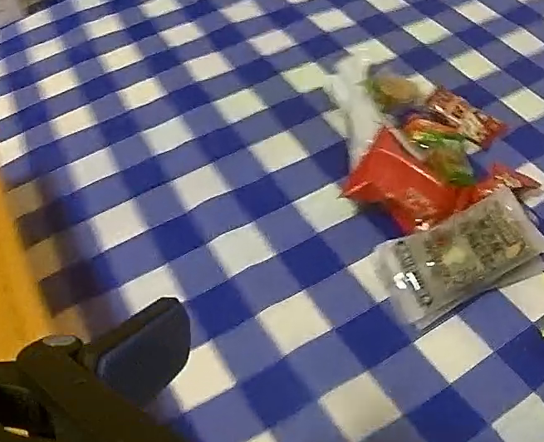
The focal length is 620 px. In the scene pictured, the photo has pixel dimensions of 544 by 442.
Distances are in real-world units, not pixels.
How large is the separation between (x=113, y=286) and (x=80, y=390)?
25.0 cm

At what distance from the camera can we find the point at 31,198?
0.376m

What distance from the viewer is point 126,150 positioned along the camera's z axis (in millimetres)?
396

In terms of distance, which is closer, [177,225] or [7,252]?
[7,252]

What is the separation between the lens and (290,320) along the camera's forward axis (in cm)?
30.2

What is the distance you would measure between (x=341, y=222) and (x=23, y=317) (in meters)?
0.176

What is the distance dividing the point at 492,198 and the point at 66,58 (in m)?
0.352

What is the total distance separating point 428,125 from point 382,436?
19.1cm

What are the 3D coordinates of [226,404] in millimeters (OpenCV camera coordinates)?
(-23, 84, 277)

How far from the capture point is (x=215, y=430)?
26.9 cm

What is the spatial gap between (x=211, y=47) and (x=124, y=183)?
0.144 metres

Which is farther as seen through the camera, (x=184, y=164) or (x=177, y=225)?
(x=184, y=164)

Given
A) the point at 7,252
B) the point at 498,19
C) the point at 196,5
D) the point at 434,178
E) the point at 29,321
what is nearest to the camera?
the point at 29,321

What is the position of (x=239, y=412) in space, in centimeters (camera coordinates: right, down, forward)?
(-1.7, 8.7, 27.4)

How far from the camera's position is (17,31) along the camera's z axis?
51.3 centimetres

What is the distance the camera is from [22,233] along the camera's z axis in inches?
14.14

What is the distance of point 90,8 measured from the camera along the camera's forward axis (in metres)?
0.523

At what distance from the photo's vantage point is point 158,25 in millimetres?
493

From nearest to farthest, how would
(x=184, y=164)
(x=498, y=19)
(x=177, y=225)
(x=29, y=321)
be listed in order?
(x=29, y=321), (x=177, y=225), (x=184, y=164), (x=498, y=19)

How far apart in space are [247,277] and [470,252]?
11.4cm

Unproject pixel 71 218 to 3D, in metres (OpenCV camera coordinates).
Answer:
(-0.123, 0.000, 0.363)

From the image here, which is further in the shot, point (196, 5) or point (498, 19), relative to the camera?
point (196, 5)

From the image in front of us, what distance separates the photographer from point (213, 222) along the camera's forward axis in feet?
1.147
